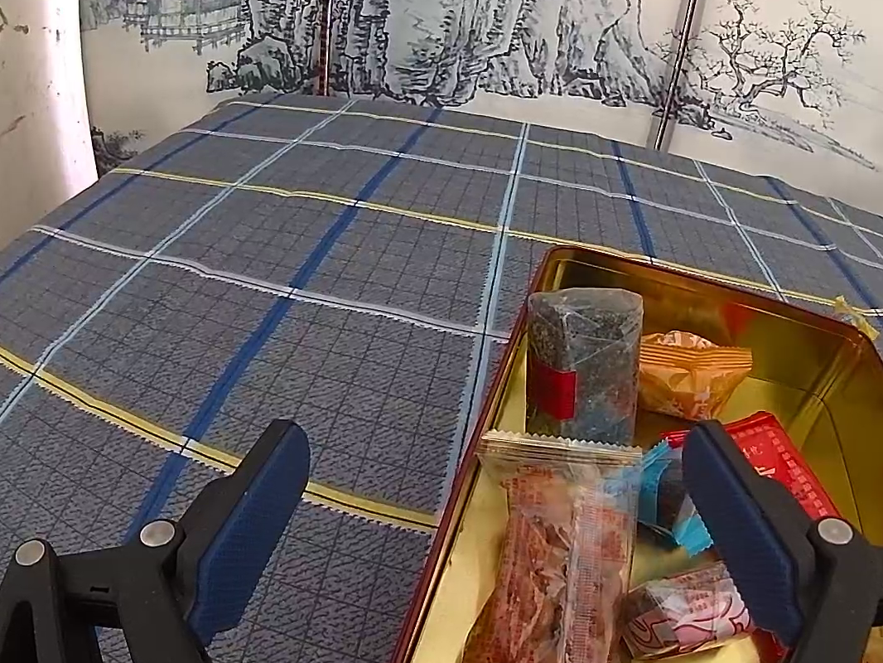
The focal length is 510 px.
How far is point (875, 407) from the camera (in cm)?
18.7
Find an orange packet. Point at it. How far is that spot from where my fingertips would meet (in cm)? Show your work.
Where the fingertips would meet: pixel (496, 419), depth ≈ 13.1 cm
Orange packet: pixel (687, 375), depth ≈ 20.2 cm
Ahead = object depth - fingertip depth = 20.2 - 13.1 = 7.1 cm
Right of the fingertips ≈ 8.0 cm
Down from the fingertips ≈ 0.2 cm
Total distance = √(ahead² + right² + down²) = √(7.1² + 8.0² + 0.2²) = 10.7 cm
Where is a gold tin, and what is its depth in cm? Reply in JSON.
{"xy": [820, 375], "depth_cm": 23.1}
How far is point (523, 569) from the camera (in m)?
0.126
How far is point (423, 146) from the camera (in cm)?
46.5
